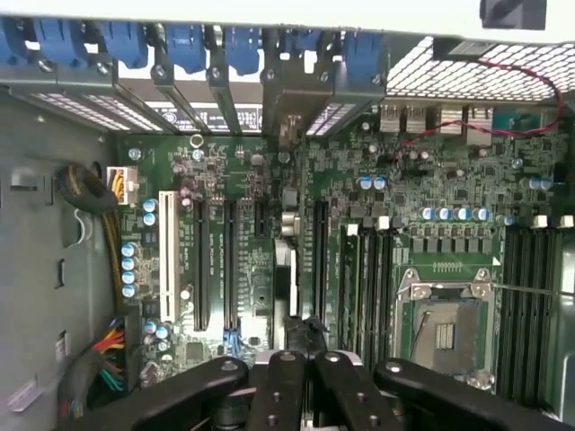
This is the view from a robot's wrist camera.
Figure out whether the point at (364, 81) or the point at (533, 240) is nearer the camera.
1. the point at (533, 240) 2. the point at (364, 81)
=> 2
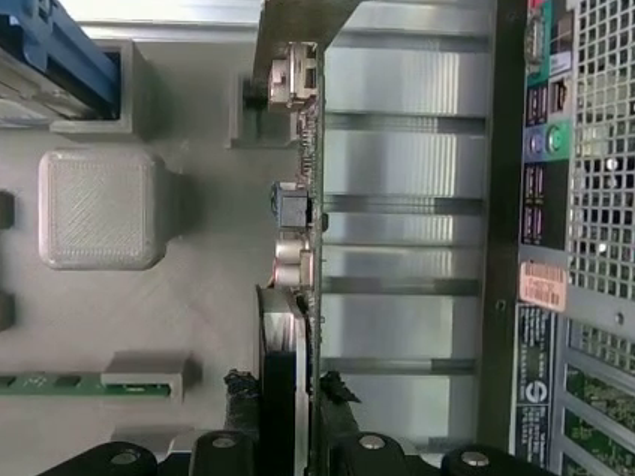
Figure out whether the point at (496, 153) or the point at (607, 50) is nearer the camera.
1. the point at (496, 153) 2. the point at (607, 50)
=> 2
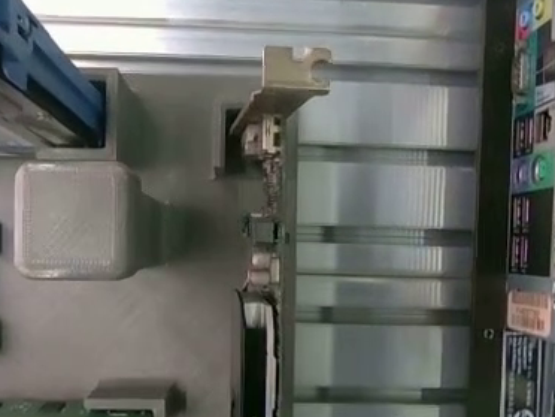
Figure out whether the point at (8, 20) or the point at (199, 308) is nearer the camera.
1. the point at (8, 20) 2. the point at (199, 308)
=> 1
